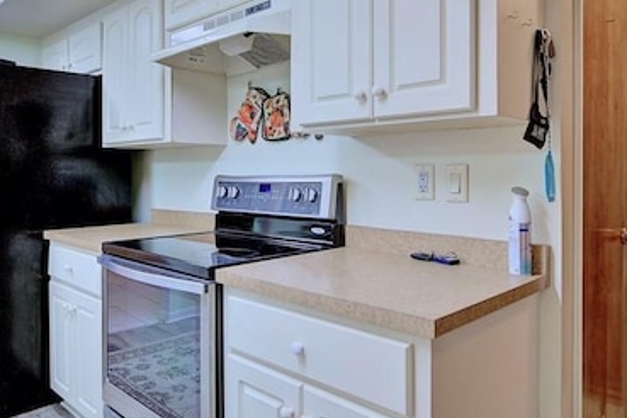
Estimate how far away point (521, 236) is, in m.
1.452
